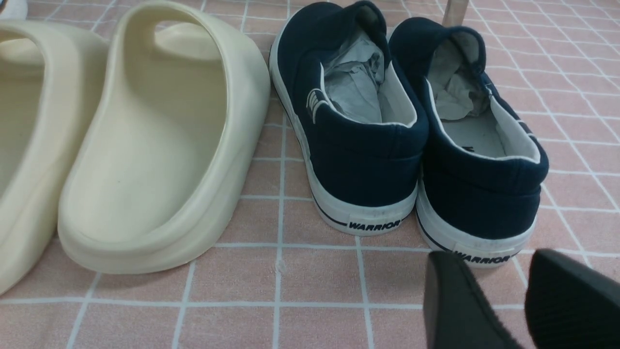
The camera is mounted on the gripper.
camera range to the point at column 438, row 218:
27.5 centimeters.
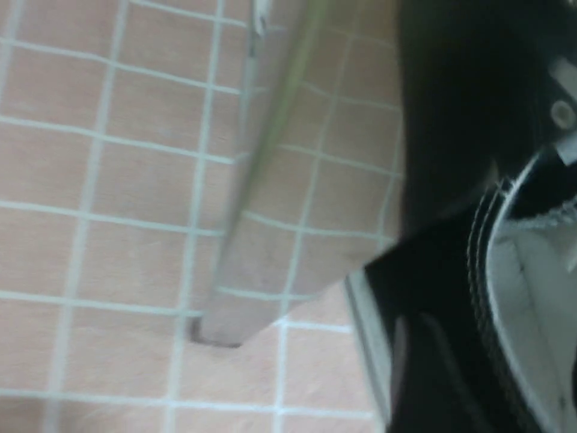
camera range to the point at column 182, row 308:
24.8 centimeters.
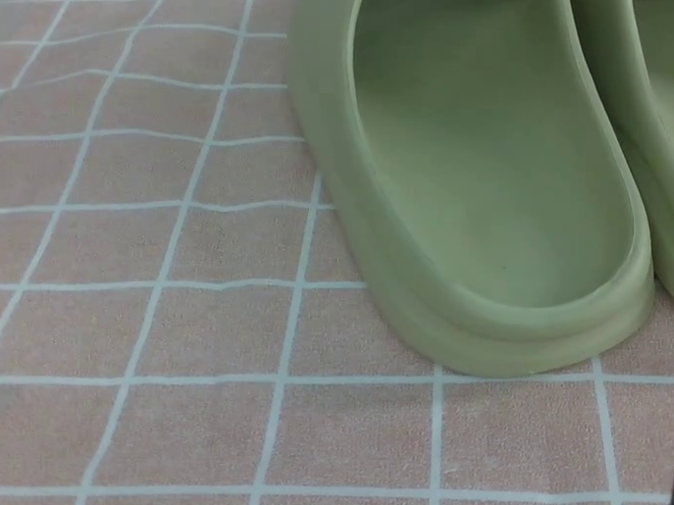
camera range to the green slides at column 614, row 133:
28.8 centimeters.
